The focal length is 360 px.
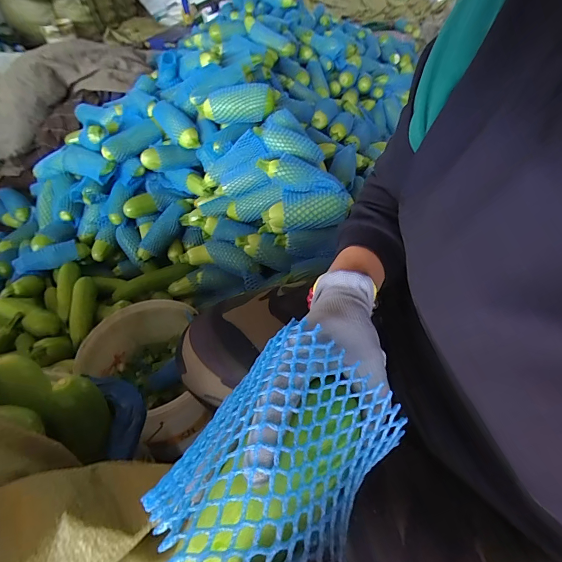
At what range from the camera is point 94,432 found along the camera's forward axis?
0.45 meters

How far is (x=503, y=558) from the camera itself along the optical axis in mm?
302

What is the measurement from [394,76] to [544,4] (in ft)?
5.80

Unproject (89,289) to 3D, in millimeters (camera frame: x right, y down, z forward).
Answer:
(-510, 22, 957)

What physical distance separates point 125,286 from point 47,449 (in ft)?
2.16

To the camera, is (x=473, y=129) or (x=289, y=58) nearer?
(x=473, y=129)

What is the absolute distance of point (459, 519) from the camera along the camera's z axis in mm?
311

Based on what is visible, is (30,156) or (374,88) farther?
(374,88)

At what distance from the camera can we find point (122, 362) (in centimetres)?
79.7

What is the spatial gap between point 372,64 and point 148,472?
2057 mm

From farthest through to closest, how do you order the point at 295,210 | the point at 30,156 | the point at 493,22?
1. the point at 30,156
2. the point at 295,210
3. the point at 493,22

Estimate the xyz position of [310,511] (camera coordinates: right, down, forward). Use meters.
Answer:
(0.016, 0.121, 0.189)

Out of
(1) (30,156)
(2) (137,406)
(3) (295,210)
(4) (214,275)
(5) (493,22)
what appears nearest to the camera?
(5) (493,22)

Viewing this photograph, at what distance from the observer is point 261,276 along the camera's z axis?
87.9 cm

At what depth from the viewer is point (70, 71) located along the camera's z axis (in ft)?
4.79

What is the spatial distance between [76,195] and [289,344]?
1.05 metres

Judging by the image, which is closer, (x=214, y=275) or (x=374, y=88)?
(x=214, y=275)

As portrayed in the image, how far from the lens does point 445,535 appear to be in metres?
0.30

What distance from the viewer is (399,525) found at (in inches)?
11.76

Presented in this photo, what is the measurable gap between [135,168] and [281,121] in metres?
0.46

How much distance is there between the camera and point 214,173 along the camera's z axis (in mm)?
947

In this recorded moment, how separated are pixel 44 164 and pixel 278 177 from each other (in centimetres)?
88.6

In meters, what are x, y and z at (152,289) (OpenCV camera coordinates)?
(-0.356, 0.023, 0.994)
